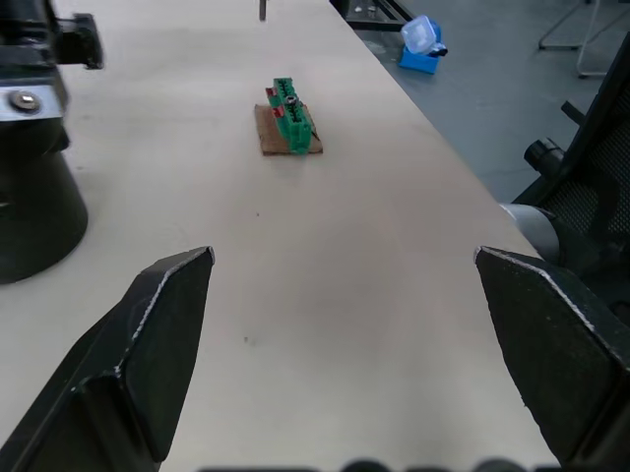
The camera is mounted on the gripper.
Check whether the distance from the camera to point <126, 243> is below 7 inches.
yes
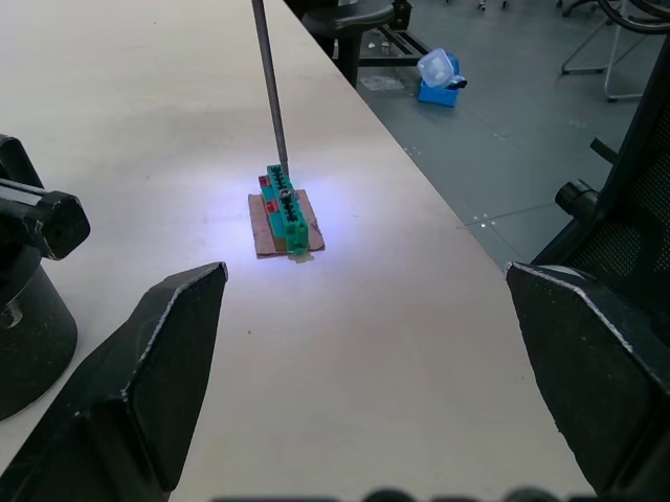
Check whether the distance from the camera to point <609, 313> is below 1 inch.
no
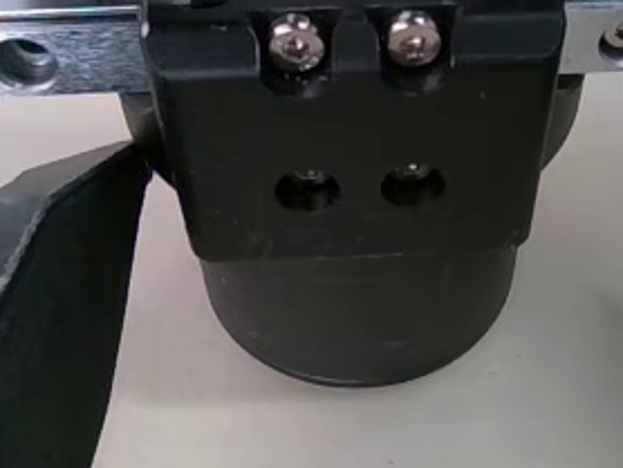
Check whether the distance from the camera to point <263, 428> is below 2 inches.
no
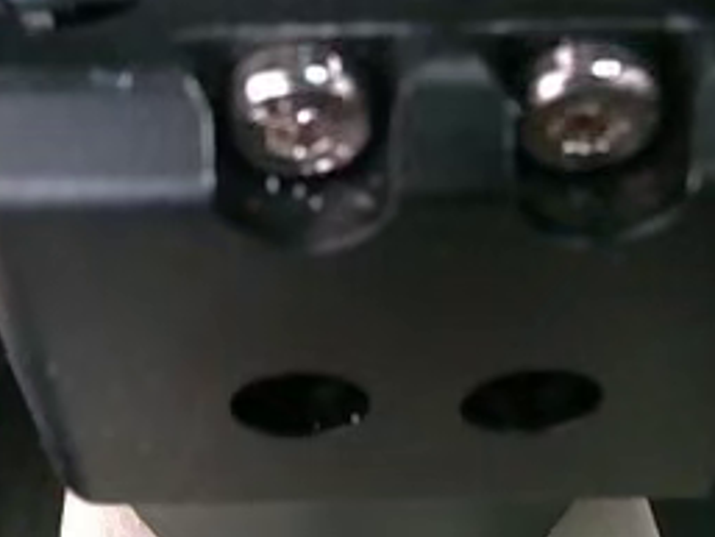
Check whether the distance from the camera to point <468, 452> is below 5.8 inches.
yes
